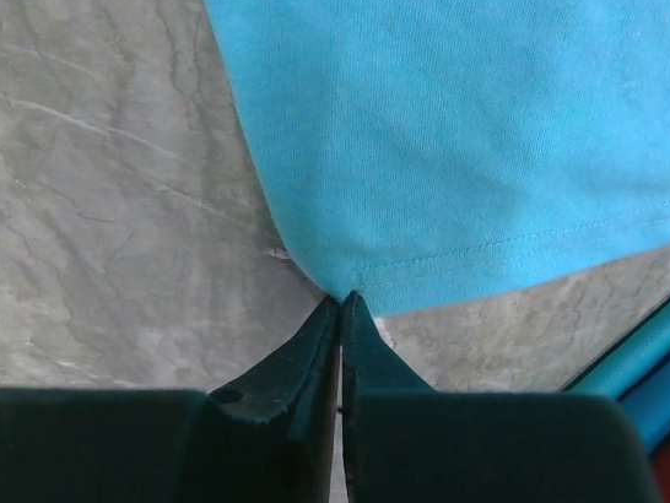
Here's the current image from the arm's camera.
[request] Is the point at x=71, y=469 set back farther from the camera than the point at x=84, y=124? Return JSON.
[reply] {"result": false}
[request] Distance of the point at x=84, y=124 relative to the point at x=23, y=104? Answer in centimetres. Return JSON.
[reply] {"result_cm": 1.1}
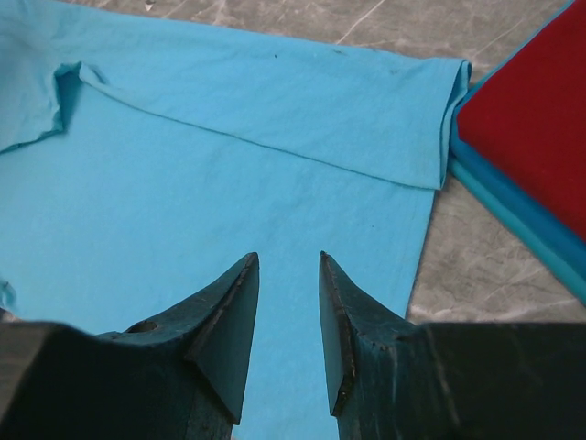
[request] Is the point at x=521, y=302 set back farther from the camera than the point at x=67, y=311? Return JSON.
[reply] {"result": false}
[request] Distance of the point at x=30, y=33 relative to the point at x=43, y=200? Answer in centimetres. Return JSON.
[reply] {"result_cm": 20.9}
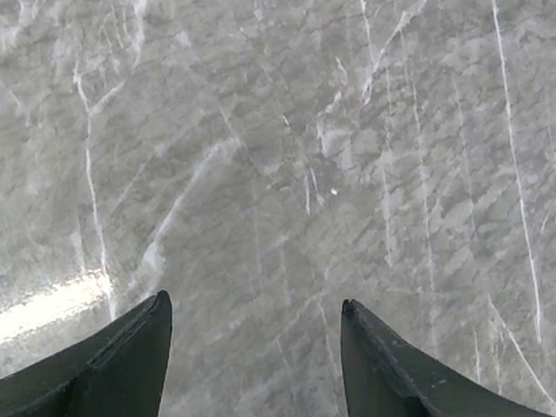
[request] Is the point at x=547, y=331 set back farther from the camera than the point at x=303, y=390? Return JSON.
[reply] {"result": true}
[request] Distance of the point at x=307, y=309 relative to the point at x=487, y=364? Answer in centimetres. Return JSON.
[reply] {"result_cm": 12.8}
